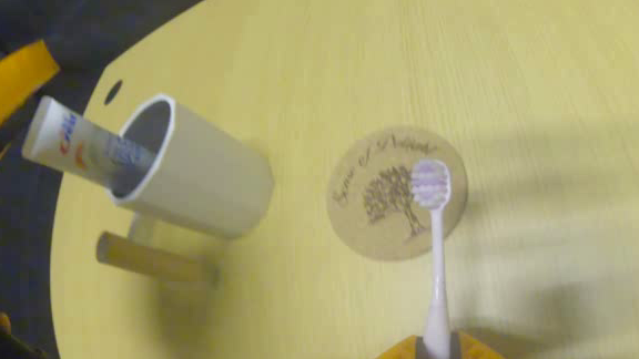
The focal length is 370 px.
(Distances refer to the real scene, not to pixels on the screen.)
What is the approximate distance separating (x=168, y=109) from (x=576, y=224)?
0.231 m

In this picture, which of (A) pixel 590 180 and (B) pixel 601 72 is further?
(B) pixel 601 72

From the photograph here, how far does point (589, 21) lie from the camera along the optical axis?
0.627ft

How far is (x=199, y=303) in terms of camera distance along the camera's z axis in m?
0.237

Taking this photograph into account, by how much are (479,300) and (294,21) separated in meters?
0.331

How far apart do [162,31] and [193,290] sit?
0.536 meters

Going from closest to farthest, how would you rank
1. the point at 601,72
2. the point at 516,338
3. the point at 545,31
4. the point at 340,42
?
the point at 516,338 < the point at 601,72 < the point at 545,31 < the point at 340,42

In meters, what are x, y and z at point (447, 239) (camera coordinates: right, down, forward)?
(0.064, 0.034, 0.172)

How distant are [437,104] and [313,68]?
0.118 m

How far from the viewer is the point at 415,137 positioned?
0.669 feet

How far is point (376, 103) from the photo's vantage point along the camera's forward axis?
235 millimetres

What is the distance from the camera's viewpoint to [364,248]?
189 mm

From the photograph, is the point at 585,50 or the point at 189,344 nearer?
the point at 585,50

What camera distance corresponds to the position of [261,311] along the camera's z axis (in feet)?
0.683

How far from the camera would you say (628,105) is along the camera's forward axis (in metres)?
0.153

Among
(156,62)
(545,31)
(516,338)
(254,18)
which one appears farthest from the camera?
(156,62)

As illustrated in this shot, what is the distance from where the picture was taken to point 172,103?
183 millimetres

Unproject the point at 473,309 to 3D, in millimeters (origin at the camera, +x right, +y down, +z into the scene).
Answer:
(70, 70, 151)

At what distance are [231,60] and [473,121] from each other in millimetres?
266

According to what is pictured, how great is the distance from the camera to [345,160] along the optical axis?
21.9cm

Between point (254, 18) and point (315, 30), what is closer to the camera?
point (315, 30)

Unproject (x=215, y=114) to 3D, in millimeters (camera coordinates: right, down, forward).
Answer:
(-97, -67, 320)

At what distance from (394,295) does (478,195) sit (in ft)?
0.241
